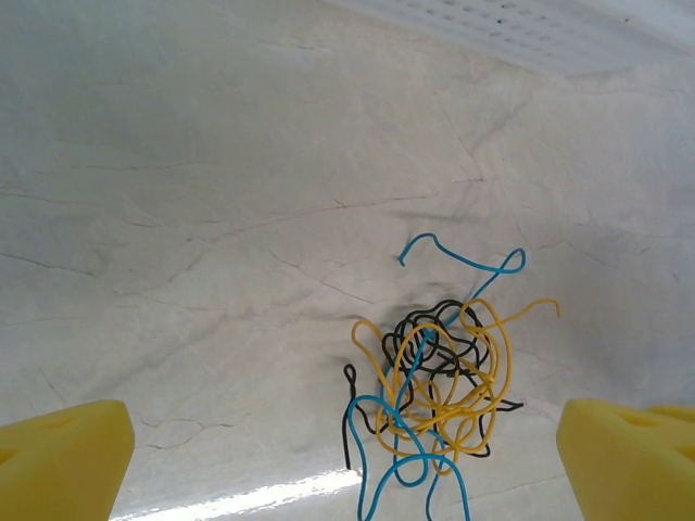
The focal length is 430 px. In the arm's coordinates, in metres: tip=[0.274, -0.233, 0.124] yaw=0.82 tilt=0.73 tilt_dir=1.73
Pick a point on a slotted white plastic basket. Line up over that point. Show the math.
Slotted white plastic basket: pixel (560, 37)
Spot straight below the gripper: (226, 365)
Error right in the picture ≈ 0.147 m
Error up in the picture ≈ 0.158 m
Picture right, in the arm's axes = (cos(yaw), sin(yaw)) = (cos(0.82), sin(0.82)) = (0.682, 0.731)
Picture up, in the arm's axes = (-sin(yaw), cos(yaw)) = (-0.731, 0.682)
Move = error right × picture right + error up × picture up = 0.147 × (0.682, 0.731) + 0.158 × (-0.731, 0.682) = (-0.015, 0.215) m
Target = tip + move = (0.274, -0.233) + (-0.015, 0.215) = (0.259, -0.018) m
Length of the move = √((-0.015)² + 0.215²) = 0.216 m
Already lined up (within 0.02 m)? 0.216 ≥ 0.02, so no
